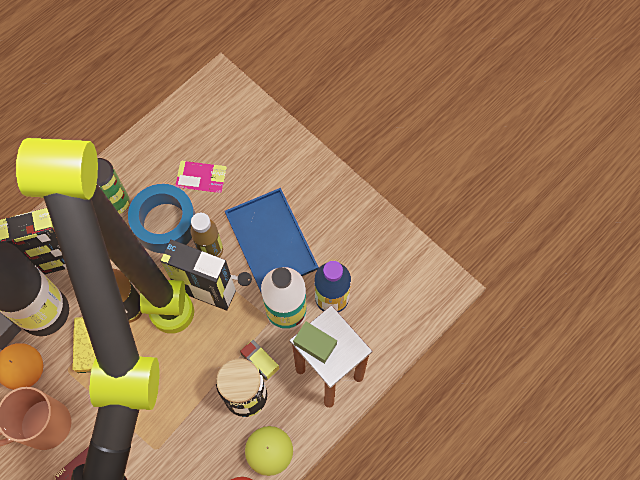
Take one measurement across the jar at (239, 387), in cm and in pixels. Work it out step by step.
Physical size ≈ 6.9 cm
Edge pixels: (220, 394), (263, 380)
Size in the image = √((263 − 220)² + (394 − 380)²) = 45 px
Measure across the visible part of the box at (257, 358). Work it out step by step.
Physical size ≈ 6.5 cm
Edge pixels: (245, 346), (273, 373)
Size in the image = √((273 − 245)² + (373 − 346)²) = 39 px
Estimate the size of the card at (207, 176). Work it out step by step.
Physical size ≈ 8.5 cm
Edge pixels: (178, 173), (223, 179)
Size in the image = √((223 − 178)² + (179 − 173)²) = 45 px
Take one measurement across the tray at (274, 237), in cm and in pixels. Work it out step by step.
Physical size ≈ 10.9 cm
Edge pixels: (243, 252), (299, 227)
Size in the image = √((299 − 243)² + (252 − 227)²) = 61 px
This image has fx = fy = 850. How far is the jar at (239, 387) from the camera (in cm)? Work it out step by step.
Distance from the camera = focal length × physical size / size in the image = 850 × 6.9 / 45 = 130.3 cm
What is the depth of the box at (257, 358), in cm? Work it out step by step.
Distance from the camera = focal length × physical size / size in the image = 850 × 6.5 / 39 = 141.7 cm
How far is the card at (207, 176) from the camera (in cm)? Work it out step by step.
Distance from the camera = focal length × physical size / size in the image = 850 × 8.5 / 45 = 160.6 cm
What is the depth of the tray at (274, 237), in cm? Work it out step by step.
Distance from the camera = focal length × physical size / size in the image = 850 × 10.9 / 61 = 151.9 cm
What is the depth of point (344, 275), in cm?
134.9
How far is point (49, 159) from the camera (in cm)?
80.2
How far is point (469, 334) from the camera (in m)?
2.341
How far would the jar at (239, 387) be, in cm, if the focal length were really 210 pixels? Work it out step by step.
Distance from the camera = focal length × physical size / size in the image = 210 × 6.9 / 45 = 32.2 cm
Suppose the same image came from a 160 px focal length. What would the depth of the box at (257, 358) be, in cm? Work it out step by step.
Distance from the camera = focal length × physical size / size in the image = 160 × 6.5 / 39 = 26.7 cm
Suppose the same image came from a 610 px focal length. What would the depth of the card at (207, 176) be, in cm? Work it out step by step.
Distance from the camera = focal length × physical size / size in the image = 610 × 8.5 / 45 = 115.2 cm
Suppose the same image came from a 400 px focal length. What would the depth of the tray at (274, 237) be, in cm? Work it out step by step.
Distance from the camera = focal length × physical size / size in the image = 400 × 10.9 / 61 = 71.5 cm
